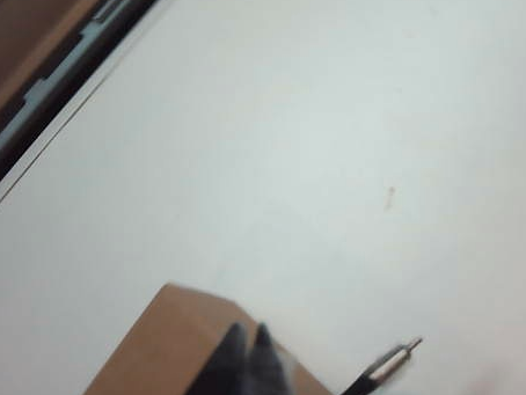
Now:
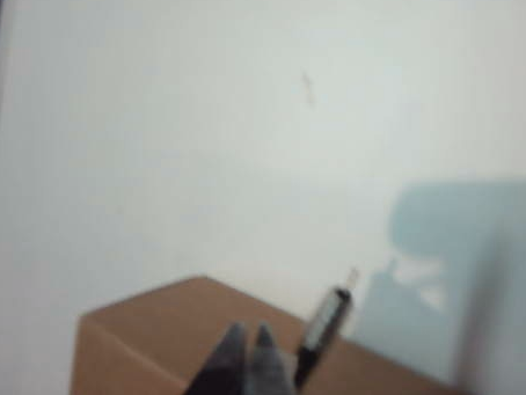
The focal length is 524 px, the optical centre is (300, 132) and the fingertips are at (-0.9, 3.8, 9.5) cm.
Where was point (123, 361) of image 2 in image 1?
[192, 332]
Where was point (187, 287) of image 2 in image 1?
[223, 302]
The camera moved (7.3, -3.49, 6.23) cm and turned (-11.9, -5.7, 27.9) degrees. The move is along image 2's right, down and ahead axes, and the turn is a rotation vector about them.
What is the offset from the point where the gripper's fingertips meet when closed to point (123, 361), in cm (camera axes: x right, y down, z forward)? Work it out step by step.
Match in image 1: (192, 332)
Lens distortion: small
Without the rotation = (192, 332) rotated by (11.9, 5.7, -27.9) degrees = (322, 231)
Parallax in x = 322 − 123 = 199 px
Pixels from centre = 322 − 300 = 22 px
Depth = (focal length × move right − pixels from centre × move ahead) / parallax = (524 × 7.3 − 22 × 6.23) / 199 = (3825.2 − 137.06) / 199 = 3688.14 / 199 = 18.5 cm
Right of the camera = (x − centre x) × depth / focal length = (123 − 300) × 18.5 / 524 = -6.2 cm
Down from the camera = (y − centre y) × depth / focal length = (361 − 132) × 18.5 / 524 = 8.1 cm
Offset = (right, down, depth) − fingertips = (-6.2, 8.1, 18.5) − (-0.9, 3.8, 9.5) = (-5.3, 4.3, 9.0) cm
Between the fingers? no
